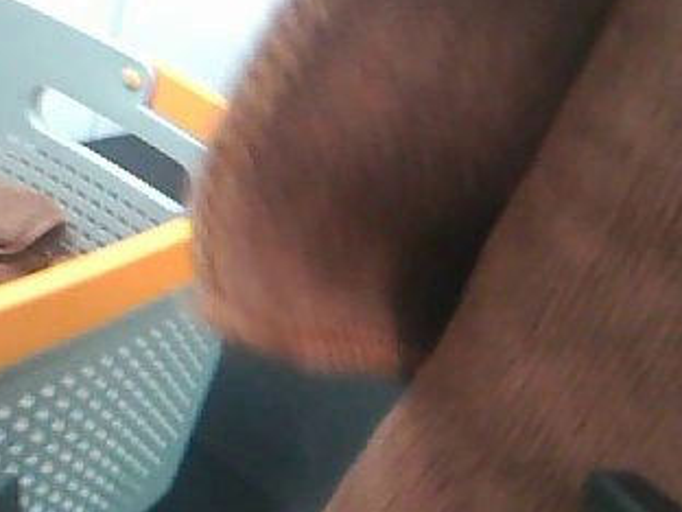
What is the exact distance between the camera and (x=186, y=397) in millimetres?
498

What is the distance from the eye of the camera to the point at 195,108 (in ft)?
1.833

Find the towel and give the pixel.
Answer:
[626, 217]

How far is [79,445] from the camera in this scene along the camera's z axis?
41.7 cm

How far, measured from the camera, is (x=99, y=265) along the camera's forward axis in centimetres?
35.5

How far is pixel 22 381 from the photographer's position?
0.357 m

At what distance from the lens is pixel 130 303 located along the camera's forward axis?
1.246 ft

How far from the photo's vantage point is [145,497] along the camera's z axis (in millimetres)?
510

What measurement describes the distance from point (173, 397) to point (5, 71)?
0.797 ft

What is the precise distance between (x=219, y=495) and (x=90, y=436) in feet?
0.440

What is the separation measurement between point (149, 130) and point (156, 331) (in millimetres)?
177

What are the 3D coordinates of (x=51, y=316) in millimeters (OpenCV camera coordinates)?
(-91, 19, 340)

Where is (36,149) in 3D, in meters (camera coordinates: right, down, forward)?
(-0.174, -0.061, 0.619)

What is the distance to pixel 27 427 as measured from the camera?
375mm
